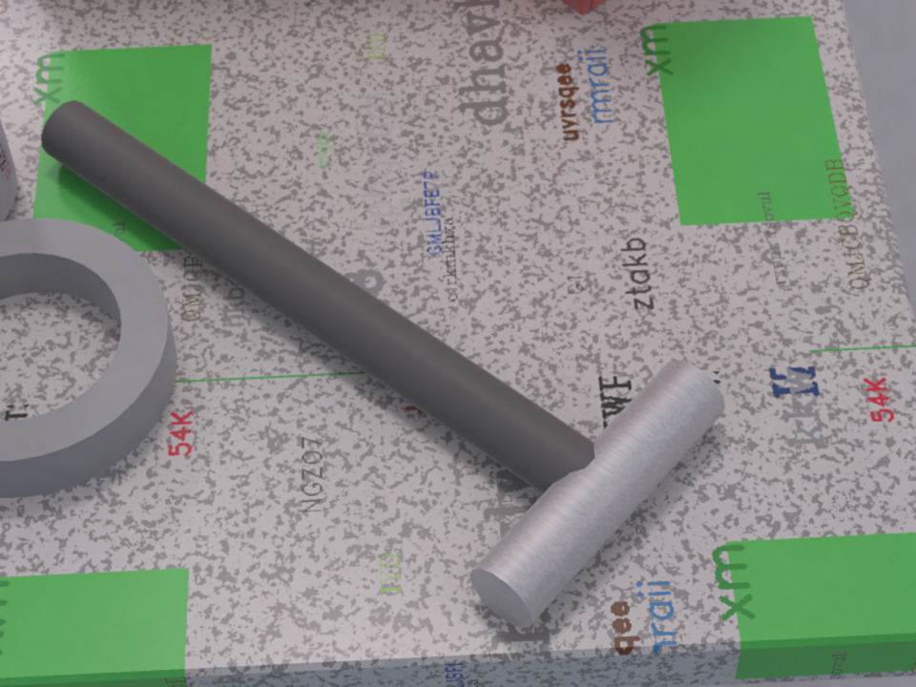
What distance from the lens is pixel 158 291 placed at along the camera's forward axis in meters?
0.722

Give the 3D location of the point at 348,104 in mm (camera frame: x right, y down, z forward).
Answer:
(-45, -98, 809)

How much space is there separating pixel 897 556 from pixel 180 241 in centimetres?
29.0

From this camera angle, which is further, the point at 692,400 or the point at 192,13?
the point at 192,13

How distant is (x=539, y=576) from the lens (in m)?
0.648

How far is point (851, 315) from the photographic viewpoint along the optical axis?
2.424 feet

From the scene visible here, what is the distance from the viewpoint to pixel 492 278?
75.3cm

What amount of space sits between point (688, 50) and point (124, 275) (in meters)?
0.259

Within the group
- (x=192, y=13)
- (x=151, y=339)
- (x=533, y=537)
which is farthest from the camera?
(x=192, y=13)

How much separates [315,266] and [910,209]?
128.7cm

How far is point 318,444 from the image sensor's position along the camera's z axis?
2.329 feet

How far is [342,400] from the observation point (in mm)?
721

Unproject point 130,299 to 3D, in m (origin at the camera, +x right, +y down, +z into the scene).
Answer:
(-0.120, -0.016, 0.721)

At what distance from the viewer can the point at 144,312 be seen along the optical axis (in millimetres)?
717

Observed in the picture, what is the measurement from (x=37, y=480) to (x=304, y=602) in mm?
106

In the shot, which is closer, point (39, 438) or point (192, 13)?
point (39, 438)

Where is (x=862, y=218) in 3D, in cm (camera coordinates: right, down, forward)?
(15.8, -4.9, 76.7)

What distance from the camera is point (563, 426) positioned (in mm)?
684

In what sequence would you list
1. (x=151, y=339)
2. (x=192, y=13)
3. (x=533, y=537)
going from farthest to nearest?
(x=192, y=13), (x=151, y=339), (x=533, y=537)

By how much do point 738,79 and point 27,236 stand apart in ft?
0.970

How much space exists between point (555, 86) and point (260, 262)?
160mm

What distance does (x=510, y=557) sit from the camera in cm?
65.0
